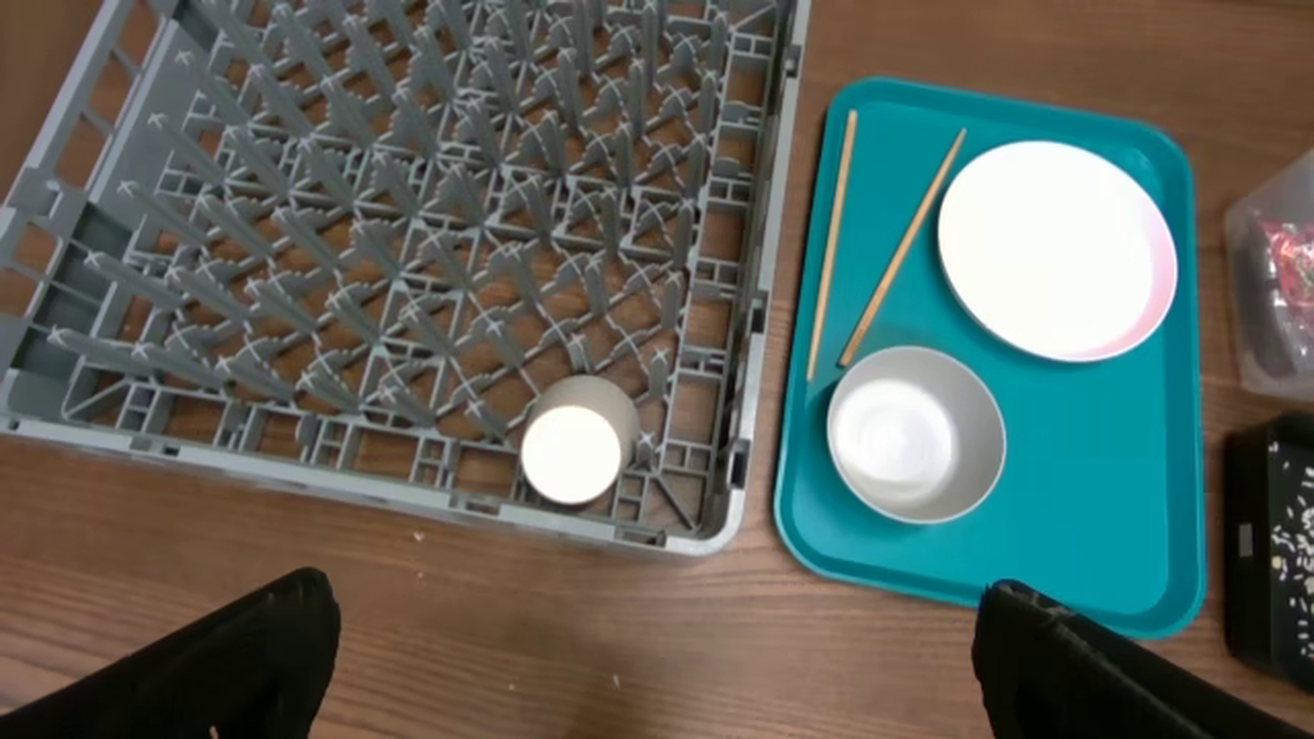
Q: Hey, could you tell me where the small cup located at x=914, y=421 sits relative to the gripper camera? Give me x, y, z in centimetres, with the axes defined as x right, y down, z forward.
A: [18.7, 3.7, 48.7]
